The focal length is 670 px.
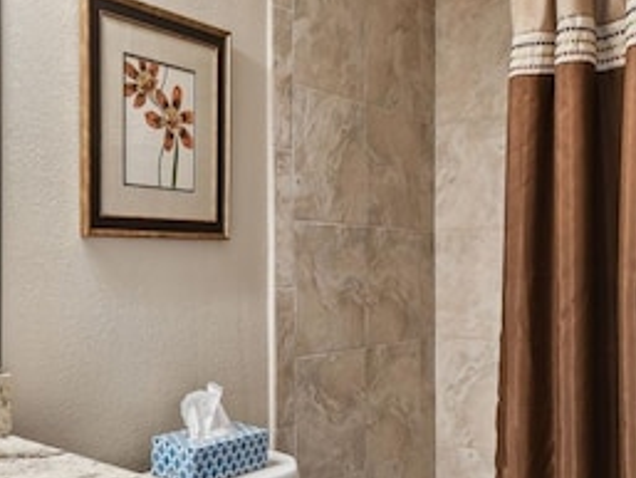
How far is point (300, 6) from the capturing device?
1849mm

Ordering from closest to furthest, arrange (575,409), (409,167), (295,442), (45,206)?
1. (45,206)
2. (575,409)
3. (295,442)
4. (409,167)

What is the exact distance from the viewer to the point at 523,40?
1.50 meters

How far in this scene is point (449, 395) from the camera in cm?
245

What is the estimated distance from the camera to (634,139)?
1.37m

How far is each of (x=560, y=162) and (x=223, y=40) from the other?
746 mm

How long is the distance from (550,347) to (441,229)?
3.44ft

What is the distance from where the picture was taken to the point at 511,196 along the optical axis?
1497 millimetres

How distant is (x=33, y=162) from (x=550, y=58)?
1016 mm

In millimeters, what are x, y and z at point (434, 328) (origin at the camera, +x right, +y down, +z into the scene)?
(360, 310, 2463)

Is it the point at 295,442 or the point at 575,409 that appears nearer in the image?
the point at 575,409

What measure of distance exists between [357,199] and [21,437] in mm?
1240

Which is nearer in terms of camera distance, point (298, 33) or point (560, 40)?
point (560, 40)

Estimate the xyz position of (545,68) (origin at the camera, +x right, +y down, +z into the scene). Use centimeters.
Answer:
(41, -33, 149)

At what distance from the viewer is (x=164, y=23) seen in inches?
56.0

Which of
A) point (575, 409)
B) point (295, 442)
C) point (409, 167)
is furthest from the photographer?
point (409, 167)

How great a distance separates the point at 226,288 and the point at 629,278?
2.54 ft

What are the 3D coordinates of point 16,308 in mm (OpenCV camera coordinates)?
(-532, 122, 1090)

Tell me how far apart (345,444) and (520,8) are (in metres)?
1.17

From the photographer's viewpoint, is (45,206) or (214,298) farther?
(214,298)

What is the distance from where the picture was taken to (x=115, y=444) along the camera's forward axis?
127cm

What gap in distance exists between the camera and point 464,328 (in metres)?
2.44

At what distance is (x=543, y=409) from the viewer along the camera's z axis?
1.45 meters
